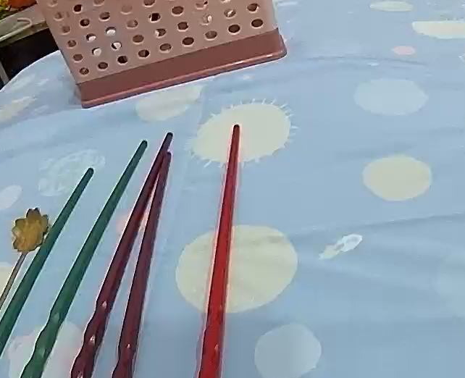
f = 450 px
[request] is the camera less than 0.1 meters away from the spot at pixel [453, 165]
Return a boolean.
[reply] false
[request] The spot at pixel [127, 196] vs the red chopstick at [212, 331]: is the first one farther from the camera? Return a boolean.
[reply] true
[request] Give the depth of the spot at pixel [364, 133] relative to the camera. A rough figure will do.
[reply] approximately 25 centimeters
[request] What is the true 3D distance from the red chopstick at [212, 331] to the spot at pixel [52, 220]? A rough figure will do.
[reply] approximately 14 centimeters
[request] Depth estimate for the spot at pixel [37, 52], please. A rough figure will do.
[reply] approximately 80 centimeters
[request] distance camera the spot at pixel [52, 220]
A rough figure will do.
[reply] approximately 26 centimeters
